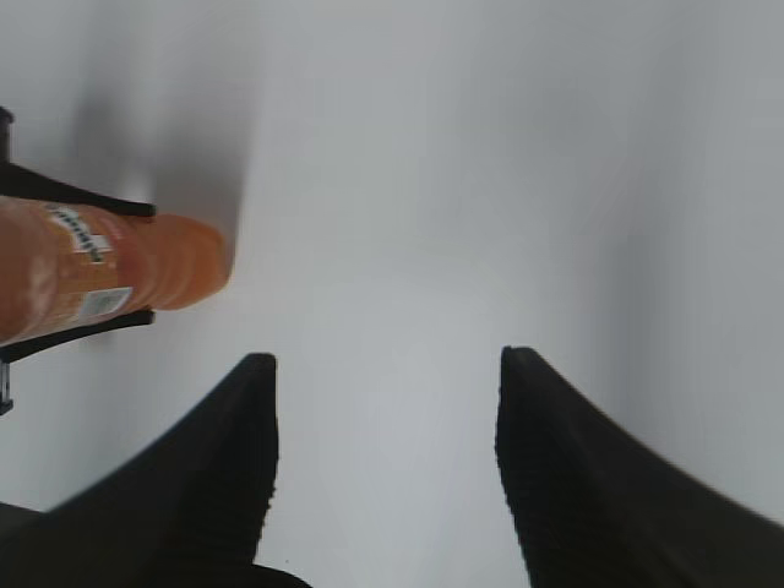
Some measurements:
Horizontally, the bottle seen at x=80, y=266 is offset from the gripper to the left.
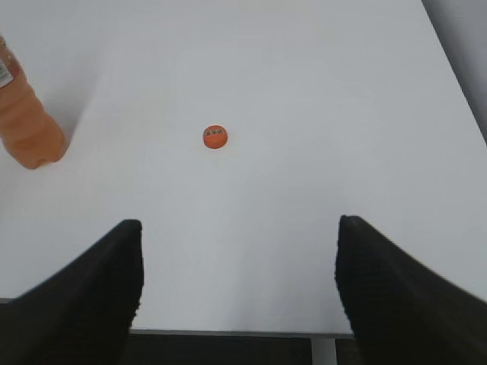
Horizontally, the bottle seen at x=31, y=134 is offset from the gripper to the left.
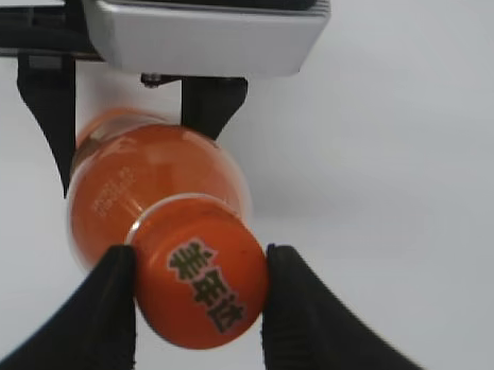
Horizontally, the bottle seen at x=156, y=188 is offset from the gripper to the left.
